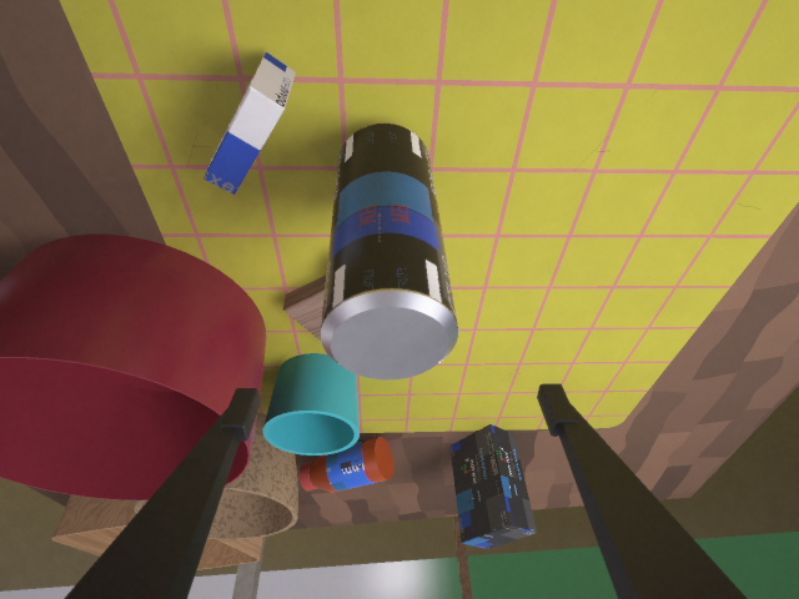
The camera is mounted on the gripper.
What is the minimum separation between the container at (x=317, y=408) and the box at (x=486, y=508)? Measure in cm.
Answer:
Approx. 16.1 cm
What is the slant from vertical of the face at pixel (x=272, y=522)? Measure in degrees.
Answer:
Approx. 5 deg
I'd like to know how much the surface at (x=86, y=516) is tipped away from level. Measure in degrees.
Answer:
Approx. 90 deg
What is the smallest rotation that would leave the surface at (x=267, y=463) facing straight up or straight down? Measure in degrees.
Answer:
Approx. 81 deg
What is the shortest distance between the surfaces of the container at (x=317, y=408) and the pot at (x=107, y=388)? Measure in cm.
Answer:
Approx. 1.2 cm
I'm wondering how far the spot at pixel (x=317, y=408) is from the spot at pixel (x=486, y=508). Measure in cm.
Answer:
Approx. 22.1 cm
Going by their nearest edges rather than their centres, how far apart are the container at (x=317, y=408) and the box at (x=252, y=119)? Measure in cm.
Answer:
Approx. 18.6 cm
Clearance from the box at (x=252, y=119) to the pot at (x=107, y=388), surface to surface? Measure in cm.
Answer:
Approx. 9.0 cm
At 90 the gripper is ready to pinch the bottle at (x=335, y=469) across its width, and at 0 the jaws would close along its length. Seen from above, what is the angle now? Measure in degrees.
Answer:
Approx. 25 deg
